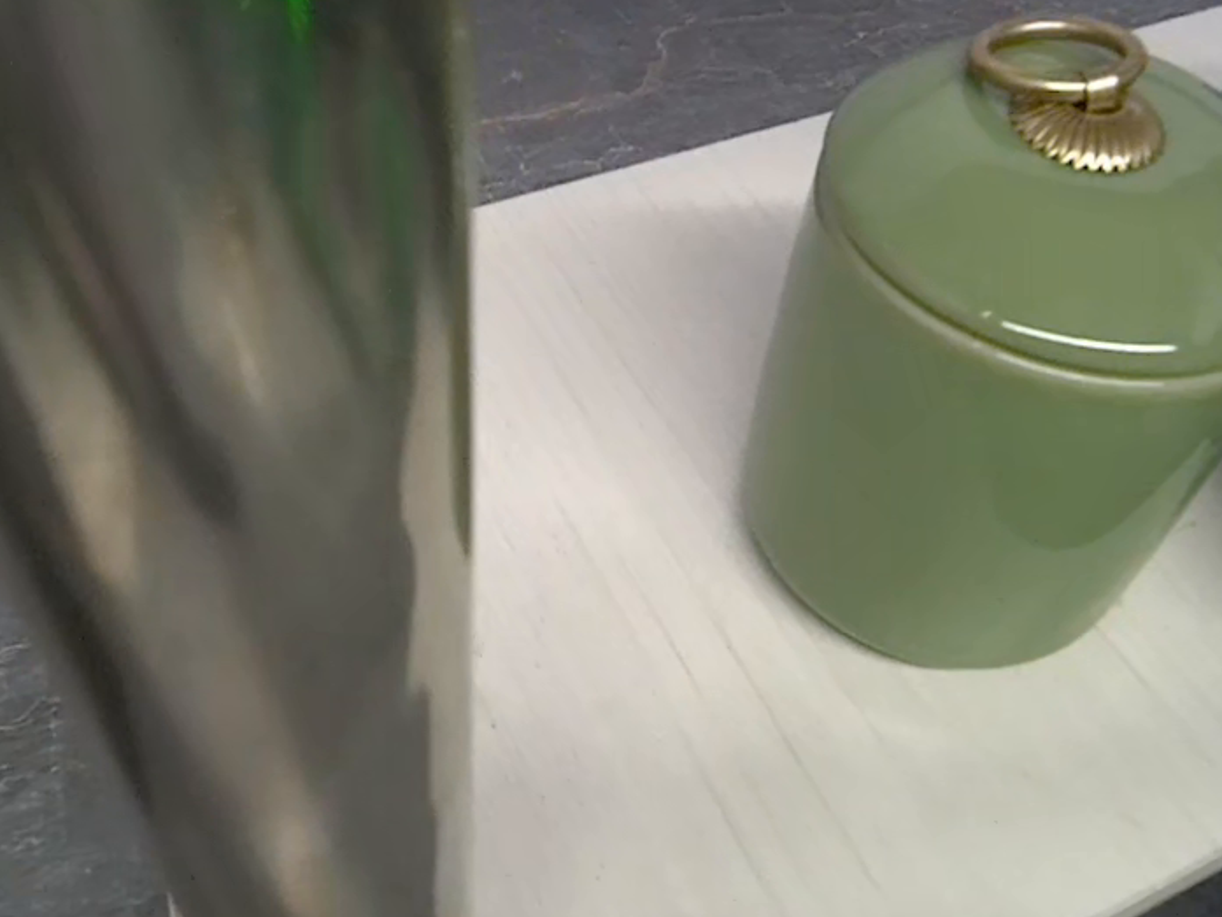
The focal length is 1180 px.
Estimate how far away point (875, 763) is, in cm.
20.5
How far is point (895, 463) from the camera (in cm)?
18.3
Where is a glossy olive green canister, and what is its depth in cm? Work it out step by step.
Location: (1042, 325)
Edges: (810, 212), (1200, 481)
Size in pixels = √((1200 - 810)² + (481 - 212)²) = 474 px
True size ≈ 6.9 cm
Distance = focal length · true size / size in pixels = 1180 · 6.9 / 474 = 17.2 cm
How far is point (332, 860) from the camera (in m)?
0.079
